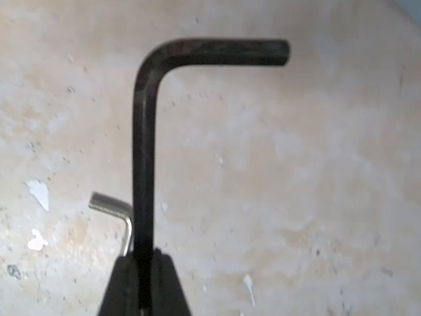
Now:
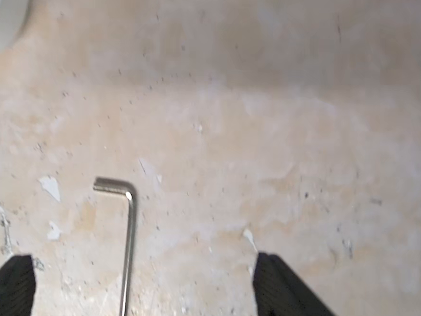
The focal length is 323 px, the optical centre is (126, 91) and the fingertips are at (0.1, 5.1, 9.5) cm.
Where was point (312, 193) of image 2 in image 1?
[325, 251]
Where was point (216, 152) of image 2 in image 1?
[233, 189]
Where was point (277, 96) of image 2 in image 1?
[313, 142]
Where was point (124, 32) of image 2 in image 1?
[154, 30]
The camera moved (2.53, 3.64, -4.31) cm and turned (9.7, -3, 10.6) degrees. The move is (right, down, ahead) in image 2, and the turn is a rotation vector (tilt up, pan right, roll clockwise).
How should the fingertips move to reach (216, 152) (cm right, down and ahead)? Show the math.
Match in image 1: (233, 189)
Lens distortion: small
Without the rotation = (233, 189) rotated by (-9.7, 3, -10.6) degrees = (283, 229)
Parallax in y = 229 - 152 = 77 px
Pixels from centre = 229 - 91 = 138 px
Depth = (focal length · move down - pixels from centre · move ahead) / parallax = (323 · 3.64 - 138 · (-4.31)) / 77 = (1175.72 - (-594.78)) / 77 = 1770.5 / 77 = 23.0 cm
Right of the camera ≈ 6.5 cm
Down from the camera ≈ 4.0 cm
Offset = (right, down, depth) - fingertips = (6.5, 4.0, 23.0) - (0.1, 5.1, 9.5) = (6.4, -1.1, 13.5) cm
Is that point where the fingertips would close? no
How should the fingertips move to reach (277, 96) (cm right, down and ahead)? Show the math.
Match in image 1: (313, 142)
Lens distortion: small
Without the rotation = (313, 142) rotated by (-9.7, 3, -10.6) degrees = (355, 162)
Parallax in x = 355 - 277 = 78 px
Pixels from centre = 355 - 126 = 229 px
Depth = (focal length · move right - pixels from centre · move ahead) / parallax = (323 · 2.53 - 229 · (-4.31)) / 78 = (817.19 - (-986.99)) / 78 = 1804.18 / 78 = 23.1 cm
Right of the camera = (x - centre x) · depth / focal length = (277 - 126) · 23.1 / 323 = 10.8 cm
Down from the camera = (y - centre y) · depth / focal length = (96 - 91) · 23.1 / 323 = 0.4 cm
Offset = (right, down, depth) - fingertips = (10.8, 0.4, 23.1) - (0.1, 5.1, 9.5) = (10.7, -4.7, 13.6) cm
Is that point where the fingertips would close? no
